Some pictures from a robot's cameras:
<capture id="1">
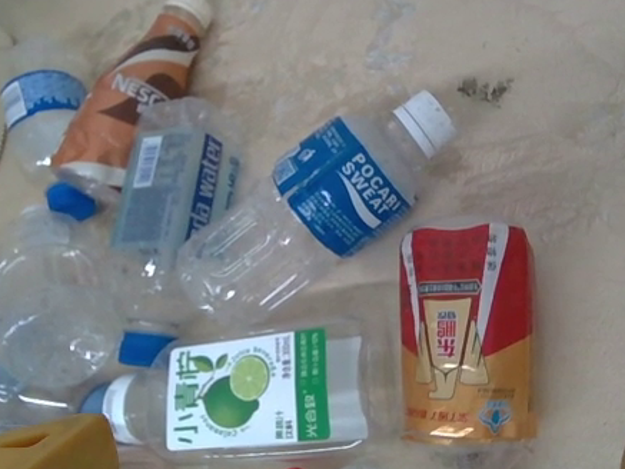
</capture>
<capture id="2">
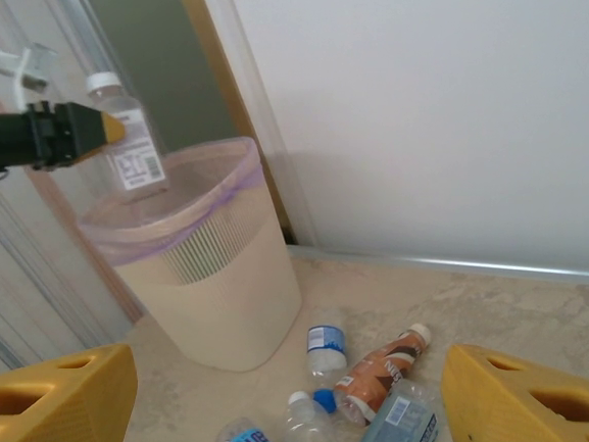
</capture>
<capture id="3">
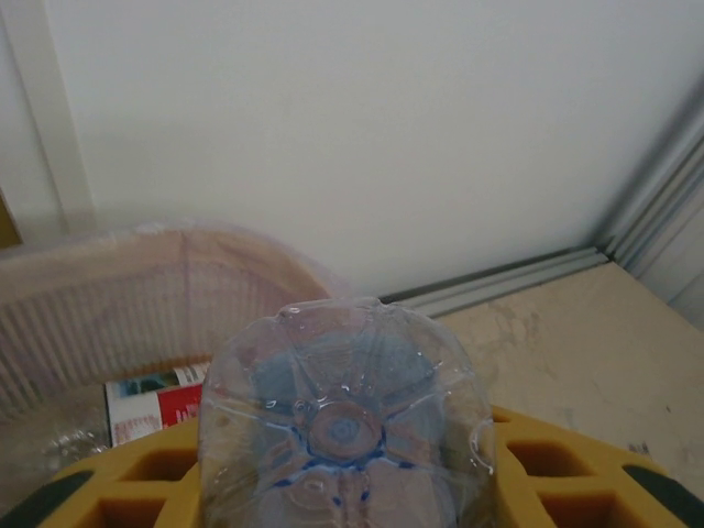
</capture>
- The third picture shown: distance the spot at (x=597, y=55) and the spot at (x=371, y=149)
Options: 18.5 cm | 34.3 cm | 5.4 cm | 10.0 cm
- 34.3 cm
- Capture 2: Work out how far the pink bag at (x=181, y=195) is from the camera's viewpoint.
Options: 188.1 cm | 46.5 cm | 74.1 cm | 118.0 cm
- 74.1 cm
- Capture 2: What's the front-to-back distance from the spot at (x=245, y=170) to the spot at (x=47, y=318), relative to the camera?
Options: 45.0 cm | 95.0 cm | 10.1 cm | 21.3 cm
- 21.3 cm
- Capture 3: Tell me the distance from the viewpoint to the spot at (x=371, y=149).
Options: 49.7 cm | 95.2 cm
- 49.7 cm
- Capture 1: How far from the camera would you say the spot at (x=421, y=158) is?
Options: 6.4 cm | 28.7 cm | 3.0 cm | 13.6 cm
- 28.7 cm
